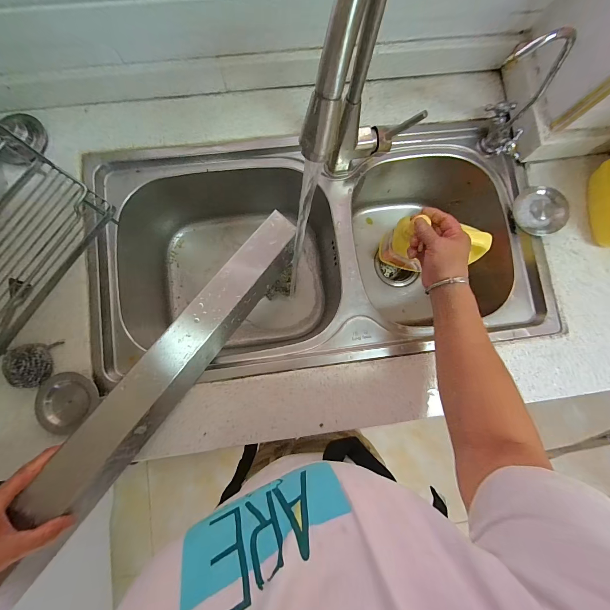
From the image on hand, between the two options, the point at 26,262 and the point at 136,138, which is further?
the point at 136,138

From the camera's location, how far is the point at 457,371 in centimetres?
35.2

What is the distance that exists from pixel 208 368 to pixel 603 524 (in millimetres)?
444

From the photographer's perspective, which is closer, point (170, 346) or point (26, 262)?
point (170, 346)

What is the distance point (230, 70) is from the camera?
470 millimetres

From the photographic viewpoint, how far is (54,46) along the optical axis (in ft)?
1.37

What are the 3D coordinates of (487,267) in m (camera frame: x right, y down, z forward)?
(0.345, -0.071, 0.546)

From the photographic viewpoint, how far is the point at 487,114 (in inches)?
20.06

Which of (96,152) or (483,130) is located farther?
(483,130)

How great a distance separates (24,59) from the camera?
41.7cm

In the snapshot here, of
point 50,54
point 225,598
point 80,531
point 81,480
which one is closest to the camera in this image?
point 225,598

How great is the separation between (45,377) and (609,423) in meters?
1.88

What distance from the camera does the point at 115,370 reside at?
45.6 cm

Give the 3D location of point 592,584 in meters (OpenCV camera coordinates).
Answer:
(0.148, 0.144, 0.149)

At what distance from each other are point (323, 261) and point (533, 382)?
1.461 ft

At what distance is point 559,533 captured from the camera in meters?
0.18

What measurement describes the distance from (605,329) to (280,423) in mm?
555

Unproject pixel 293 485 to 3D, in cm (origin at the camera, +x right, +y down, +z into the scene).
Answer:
(-1.0, 15.3, 24.5)

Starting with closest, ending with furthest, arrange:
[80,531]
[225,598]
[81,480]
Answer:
[225,598] → [81,480] → [80,531]

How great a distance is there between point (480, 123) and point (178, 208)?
0.63m

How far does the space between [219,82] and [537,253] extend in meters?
0.61

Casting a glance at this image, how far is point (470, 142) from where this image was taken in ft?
1.73

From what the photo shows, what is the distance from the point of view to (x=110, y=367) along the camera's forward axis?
0.46 m
